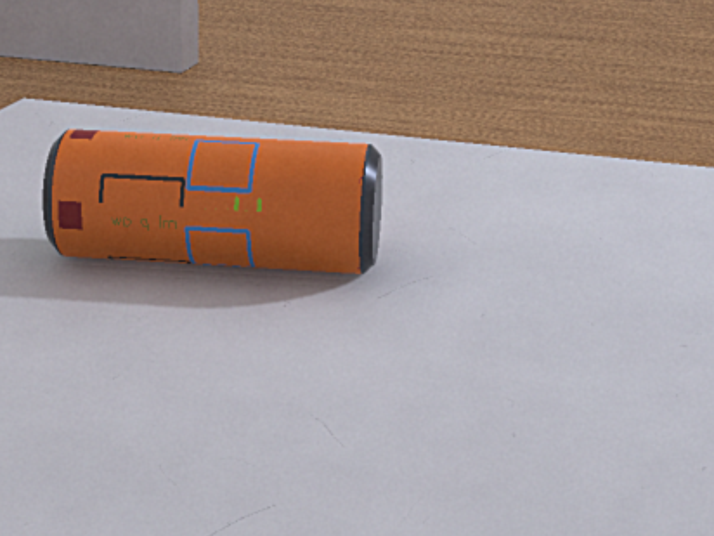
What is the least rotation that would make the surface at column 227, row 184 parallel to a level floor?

Roughly 57 deg.

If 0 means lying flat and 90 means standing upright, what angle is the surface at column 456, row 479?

Roughly 0 deg.

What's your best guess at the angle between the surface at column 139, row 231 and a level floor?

Roughly 76 deg.

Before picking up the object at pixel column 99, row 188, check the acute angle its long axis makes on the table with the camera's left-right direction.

Roughly 6 deg.

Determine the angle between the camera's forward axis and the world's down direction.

Roughly 69 deg.

